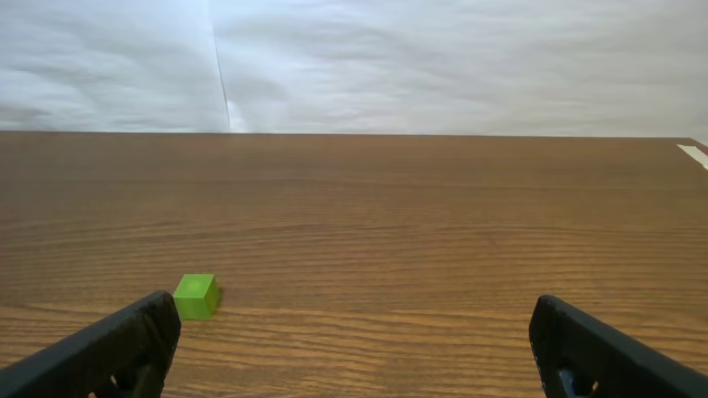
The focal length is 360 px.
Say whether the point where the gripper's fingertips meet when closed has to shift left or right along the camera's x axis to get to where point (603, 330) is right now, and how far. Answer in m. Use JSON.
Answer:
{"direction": "right", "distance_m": 0.053}

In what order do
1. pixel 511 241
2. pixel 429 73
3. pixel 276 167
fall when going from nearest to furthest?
pixel 511 241
pixel 276 167
pixel 429 73

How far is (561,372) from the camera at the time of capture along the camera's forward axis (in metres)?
0.086

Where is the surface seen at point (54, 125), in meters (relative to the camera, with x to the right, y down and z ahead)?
(-0.533, -0.139, 0.644)

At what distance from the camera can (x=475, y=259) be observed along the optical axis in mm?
363

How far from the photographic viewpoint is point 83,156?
1.844 ft

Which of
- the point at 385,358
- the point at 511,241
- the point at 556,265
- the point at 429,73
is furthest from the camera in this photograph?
the point at 429,73

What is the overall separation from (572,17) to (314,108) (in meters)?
0.412

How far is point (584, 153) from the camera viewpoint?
569 mm

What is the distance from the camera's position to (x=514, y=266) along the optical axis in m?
0.354

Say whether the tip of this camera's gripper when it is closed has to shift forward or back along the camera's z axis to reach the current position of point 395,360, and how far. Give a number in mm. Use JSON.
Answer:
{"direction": "forward", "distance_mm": 170}

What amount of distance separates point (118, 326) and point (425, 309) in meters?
0.266

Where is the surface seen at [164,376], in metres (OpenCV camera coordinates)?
(-0.049, 0.045, 0.093)

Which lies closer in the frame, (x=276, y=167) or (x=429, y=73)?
(x=276, y=167)

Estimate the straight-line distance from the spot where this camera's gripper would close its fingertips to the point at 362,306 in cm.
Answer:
22.2

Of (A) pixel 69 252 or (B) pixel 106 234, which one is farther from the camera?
(B) pixel 106 234

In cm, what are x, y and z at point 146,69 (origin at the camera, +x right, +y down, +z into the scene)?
(-33.4, -21.7, 58.4)

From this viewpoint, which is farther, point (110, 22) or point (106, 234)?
point (110, 22)

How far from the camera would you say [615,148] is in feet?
1.906

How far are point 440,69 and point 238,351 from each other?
495 mm

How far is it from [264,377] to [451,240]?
0.754 feet

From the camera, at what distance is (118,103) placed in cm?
61.8

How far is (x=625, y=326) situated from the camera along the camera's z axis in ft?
0.970

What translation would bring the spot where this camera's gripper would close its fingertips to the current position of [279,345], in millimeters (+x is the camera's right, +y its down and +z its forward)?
(-57, 80, 181)

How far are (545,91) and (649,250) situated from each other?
0.314 metres

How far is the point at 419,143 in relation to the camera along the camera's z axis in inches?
23.62

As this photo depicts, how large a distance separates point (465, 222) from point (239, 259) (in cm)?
25.1
